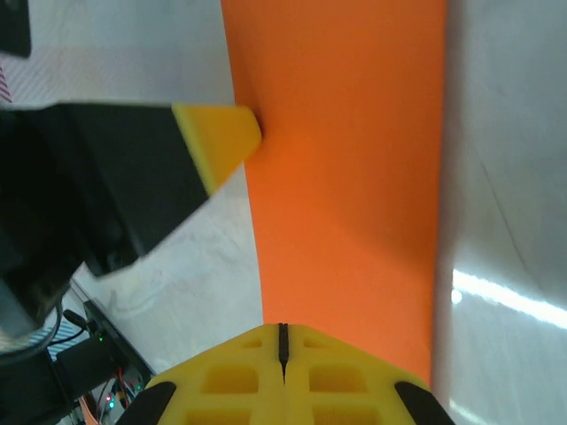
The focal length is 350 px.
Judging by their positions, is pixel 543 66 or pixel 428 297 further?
pixel 428 297

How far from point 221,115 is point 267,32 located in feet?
0.12

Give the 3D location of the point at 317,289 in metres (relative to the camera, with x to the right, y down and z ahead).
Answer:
(0.017, 0.033, 0.154)

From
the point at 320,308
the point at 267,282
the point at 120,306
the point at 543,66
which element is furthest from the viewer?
the point at 120,306

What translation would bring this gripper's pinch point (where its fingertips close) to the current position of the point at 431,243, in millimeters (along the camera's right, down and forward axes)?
(47, -25, 18)

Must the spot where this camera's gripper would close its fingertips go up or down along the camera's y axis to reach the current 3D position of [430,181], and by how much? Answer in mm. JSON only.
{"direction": "up", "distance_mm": 45}

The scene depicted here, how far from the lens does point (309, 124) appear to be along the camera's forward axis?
0.13 metres

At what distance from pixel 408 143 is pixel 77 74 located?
0.965ft

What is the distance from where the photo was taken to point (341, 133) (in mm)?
122

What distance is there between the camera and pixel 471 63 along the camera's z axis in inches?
3.49

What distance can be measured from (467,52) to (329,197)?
0.07 metres

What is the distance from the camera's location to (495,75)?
8.6 centimetres

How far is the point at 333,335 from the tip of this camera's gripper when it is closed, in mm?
69

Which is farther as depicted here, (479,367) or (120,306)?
(120,306)

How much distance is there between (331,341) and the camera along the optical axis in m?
0.08

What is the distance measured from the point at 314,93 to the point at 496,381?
0.11 metres

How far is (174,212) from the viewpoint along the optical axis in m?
0.13

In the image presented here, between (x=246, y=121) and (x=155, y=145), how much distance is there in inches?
1.55

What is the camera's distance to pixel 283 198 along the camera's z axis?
0.502ft

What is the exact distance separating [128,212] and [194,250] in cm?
10.8

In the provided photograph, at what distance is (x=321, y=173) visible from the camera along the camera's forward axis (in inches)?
5.29

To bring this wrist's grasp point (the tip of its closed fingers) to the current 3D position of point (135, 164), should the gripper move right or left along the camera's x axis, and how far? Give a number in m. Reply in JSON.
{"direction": "left", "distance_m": 0.051}

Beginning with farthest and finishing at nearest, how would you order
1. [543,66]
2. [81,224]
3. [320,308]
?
[320,308], [81,224], [543,66]

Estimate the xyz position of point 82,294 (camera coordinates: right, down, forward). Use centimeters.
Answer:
(-31.2, 12.8, 54.9)

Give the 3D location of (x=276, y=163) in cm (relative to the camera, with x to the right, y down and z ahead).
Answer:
(-0.1, -2.2, 15.0)

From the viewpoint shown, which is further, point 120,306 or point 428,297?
point 120,306

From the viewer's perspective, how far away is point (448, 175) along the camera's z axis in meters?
0.10
